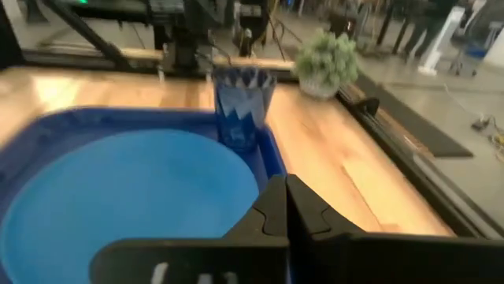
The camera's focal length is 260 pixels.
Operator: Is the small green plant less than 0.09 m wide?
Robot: No.
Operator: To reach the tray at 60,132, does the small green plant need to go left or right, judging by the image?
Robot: left
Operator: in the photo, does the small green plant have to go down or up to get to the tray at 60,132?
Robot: down
